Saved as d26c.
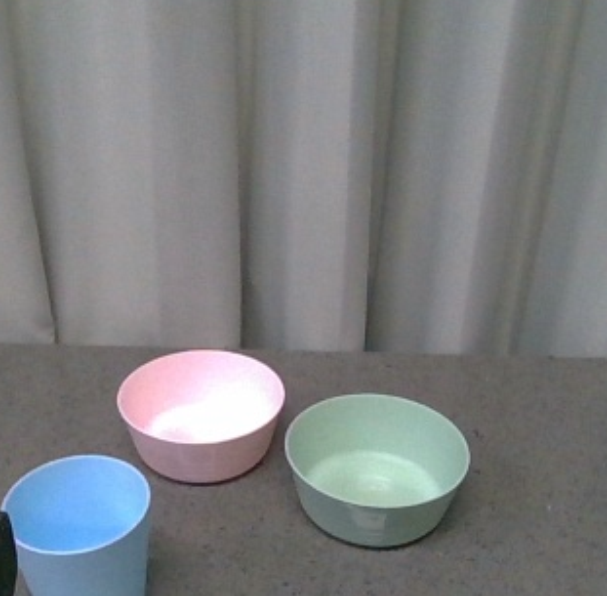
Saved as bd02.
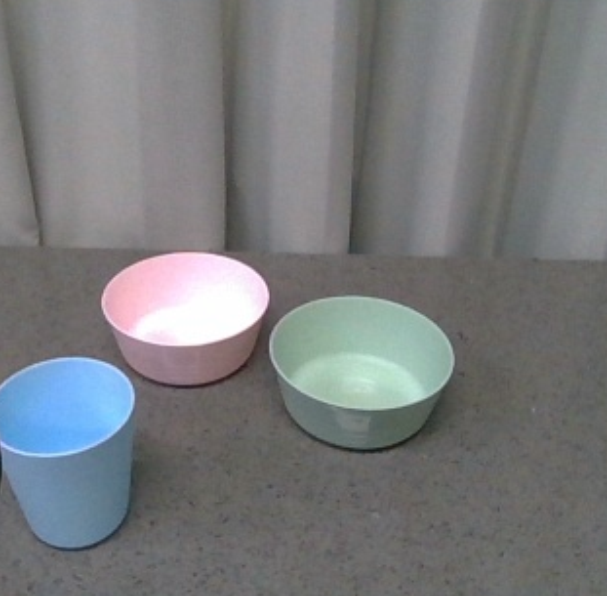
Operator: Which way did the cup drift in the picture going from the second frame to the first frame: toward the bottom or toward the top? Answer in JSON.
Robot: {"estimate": "toward the bottom"}
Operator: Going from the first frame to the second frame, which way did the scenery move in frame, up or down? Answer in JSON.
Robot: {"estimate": "up"}
